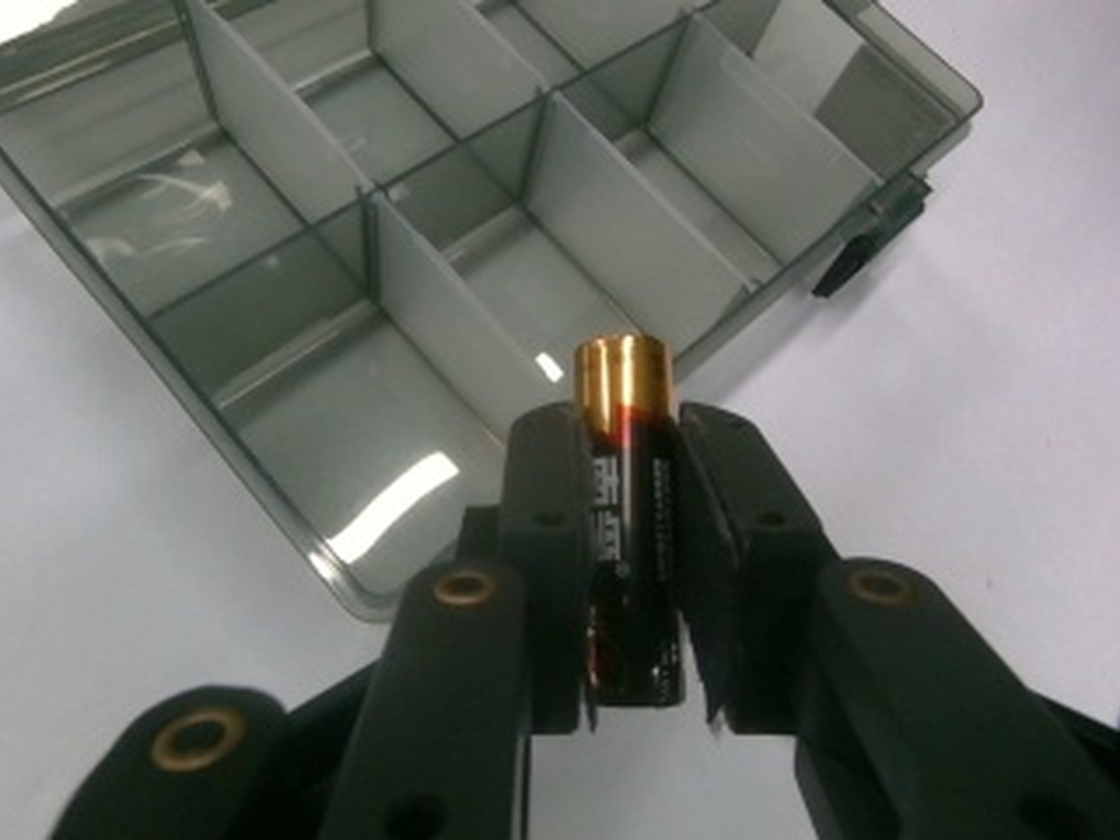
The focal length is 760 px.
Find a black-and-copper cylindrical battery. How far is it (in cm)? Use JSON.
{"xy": [621, 362], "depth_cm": 9.4}
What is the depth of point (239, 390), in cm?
16.8
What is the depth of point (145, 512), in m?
0.157
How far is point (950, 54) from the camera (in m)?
0.268
